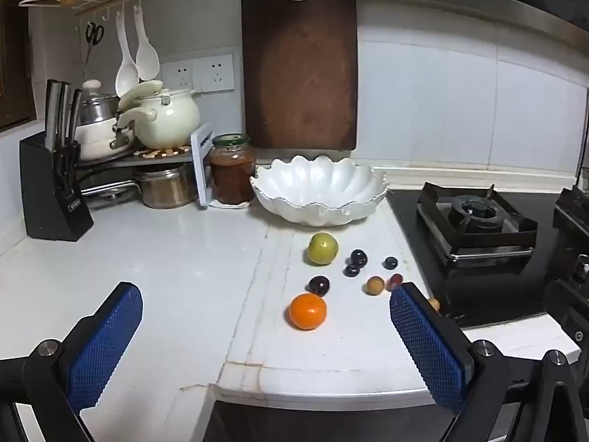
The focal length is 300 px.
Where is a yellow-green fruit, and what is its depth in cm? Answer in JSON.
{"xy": [322, 251], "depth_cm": 43.7}
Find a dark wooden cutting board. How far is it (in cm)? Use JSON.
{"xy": [300, 72], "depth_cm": 64.8}
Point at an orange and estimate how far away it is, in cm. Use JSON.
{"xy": [308, 308], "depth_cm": 33.0}
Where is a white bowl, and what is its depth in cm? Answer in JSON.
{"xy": [322, 191], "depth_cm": 70.1}
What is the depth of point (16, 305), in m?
0.349
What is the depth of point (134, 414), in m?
0.225
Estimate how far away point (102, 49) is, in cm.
62.4
